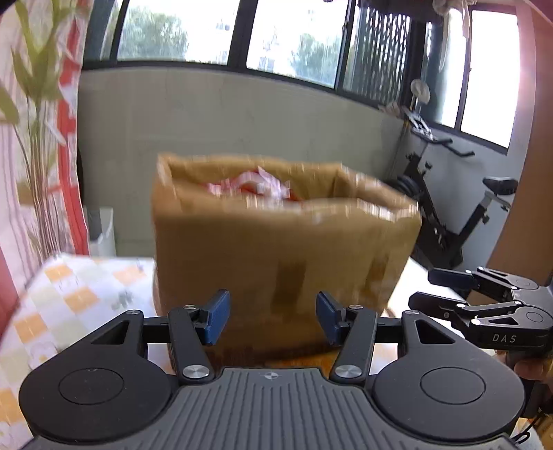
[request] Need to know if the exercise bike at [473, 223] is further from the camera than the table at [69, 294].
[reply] yes
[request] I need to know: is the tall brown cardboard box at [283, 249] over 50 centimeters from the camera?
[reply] no
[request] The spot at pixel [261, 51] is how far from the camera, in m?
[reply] Maybe 1.286 meters.
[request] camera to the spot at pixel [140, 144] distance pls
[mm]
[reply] Approximately 1154 millimeters.
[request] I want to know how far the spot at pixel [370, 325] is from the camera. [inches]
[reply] Its depth is about 3.3 inches.
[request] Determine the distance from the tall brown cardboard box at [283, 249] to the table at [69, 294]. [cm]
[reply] Estimated: 38.0 centimeters.
